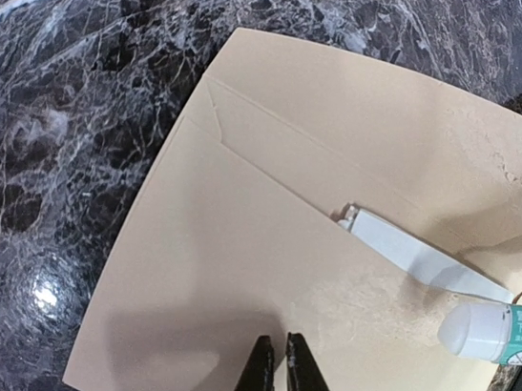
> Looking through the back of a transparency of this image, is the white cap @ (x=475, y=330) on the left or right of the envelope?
left
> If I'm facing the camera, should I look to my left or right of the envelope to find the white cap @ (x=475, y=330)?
left
